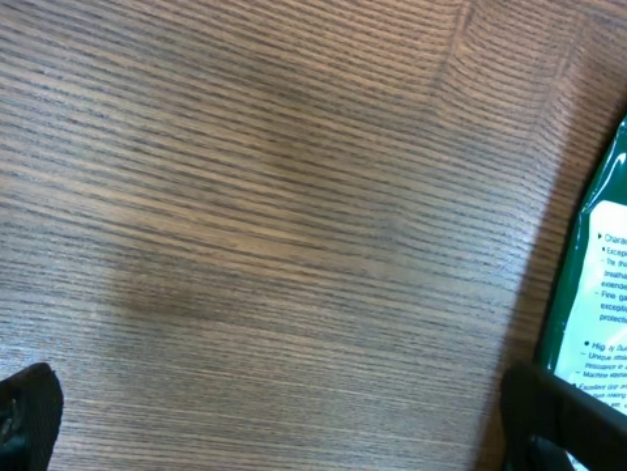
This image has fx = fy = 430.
[request] Give the depth of point (41,93) relative to the camera. Measure in millimeters.
[reply] About 102 millimeters
[request] Need the closer of point (561,170) and point (423,45) to the camera.
[reply] Point (423,45)
[request] I want to know how far point (311,219) is from point (209,437). Measure in millimeters.
[reply] About 79 millimeters
